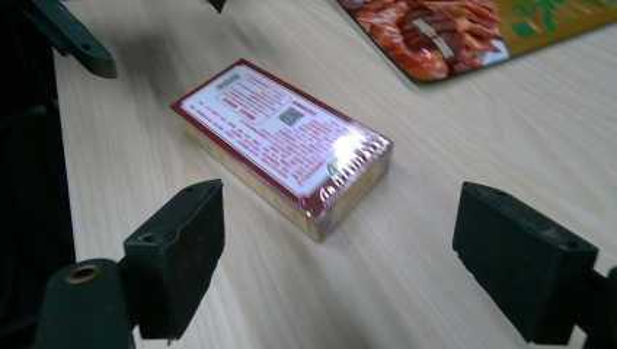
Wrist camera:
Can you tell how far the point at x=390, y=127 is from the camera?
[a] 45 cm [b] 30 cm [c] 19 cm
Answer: [c] 19 cm
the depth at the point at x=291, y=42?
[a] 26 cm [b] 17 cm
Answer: [a] 26 cm
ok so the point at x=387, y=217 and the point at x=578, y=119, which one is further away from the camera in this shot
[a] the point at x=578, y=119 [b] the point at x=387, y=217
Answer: [a] the point at x=578, y=119
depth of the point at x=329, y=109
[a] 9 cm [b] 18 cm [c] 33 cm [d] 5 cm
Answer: [b] 18 cm
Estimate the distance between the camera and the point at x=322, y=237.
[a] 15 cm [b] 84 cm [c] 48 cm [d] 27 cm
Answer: [a] 15 cm
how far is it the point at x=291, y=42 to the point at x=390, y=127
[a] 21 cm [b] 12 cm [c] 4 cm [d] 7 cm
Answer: [b] 12 cm
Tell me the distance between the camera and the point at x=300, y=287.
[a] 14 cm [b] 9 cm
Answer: [a] 14 cm
